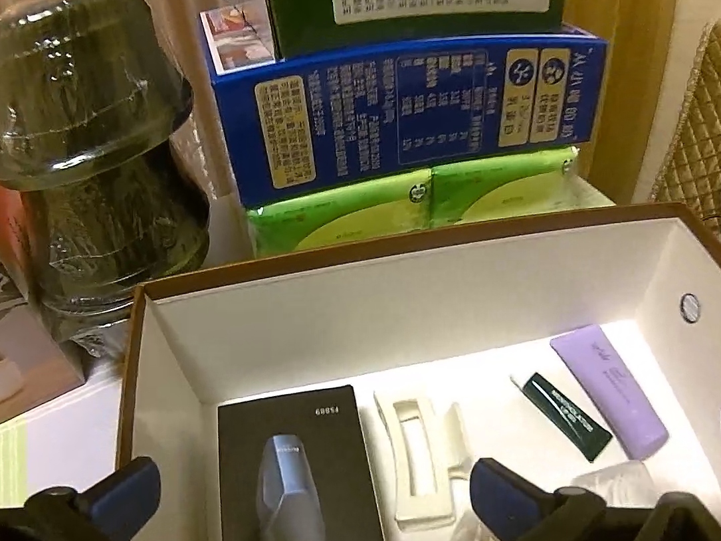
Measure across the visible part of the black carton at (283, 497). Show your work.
Real span ≈ 7.8 cm
Edge pixels: (221, 502), (373, 490)
Span in the image = √((373 - 221)² + (502 - 490)²) = 152 px
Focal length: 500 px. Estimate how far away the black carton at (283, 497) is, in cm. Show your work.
Distance from the camera = focal length × real span / span in the image = 500 × 7.8 / 152 = 25.7 cm
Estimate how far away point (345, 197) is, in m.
0.323
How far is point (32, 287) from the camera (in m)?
0.293
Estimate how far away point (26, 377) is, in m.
0.325
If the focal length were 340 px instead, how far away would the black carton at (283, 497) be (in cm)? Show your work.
Distance from the camera = focal length × real span / span in the image = 340 × 7.8 / 152 = 17.4 cm
